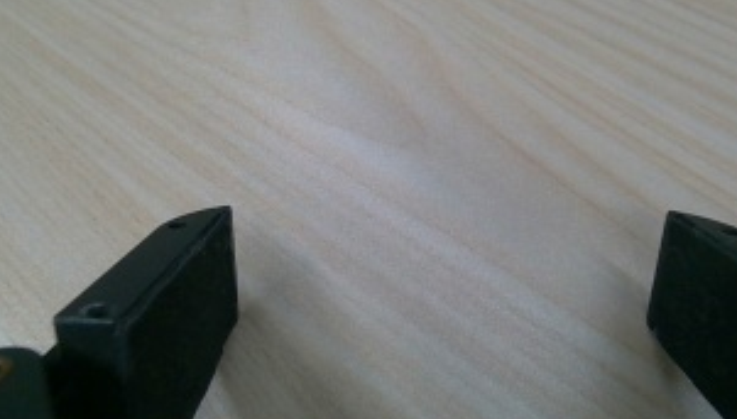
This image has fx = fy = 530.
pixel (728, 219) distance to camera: 11.2 cm
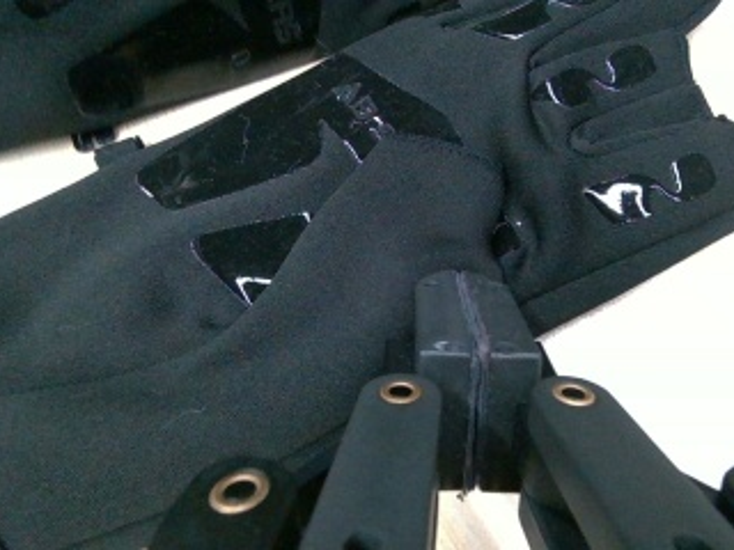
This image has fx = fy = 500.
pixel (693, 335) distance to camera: 11.3 cm
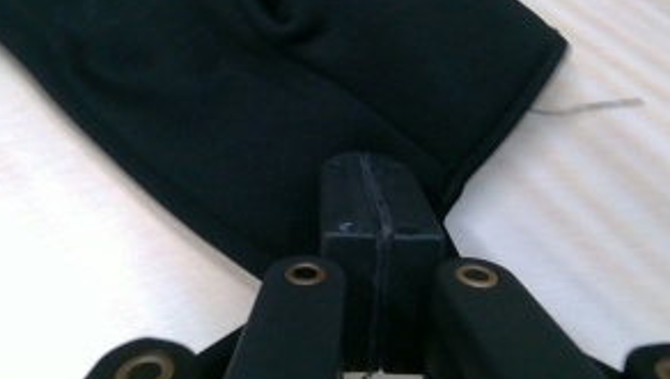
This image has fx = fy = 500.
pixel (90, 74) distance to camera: 11.2 cm
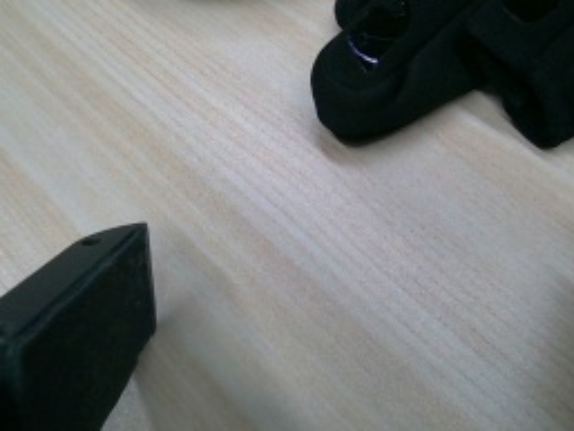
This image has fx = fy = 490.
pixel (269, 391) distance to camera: 9.5 cm
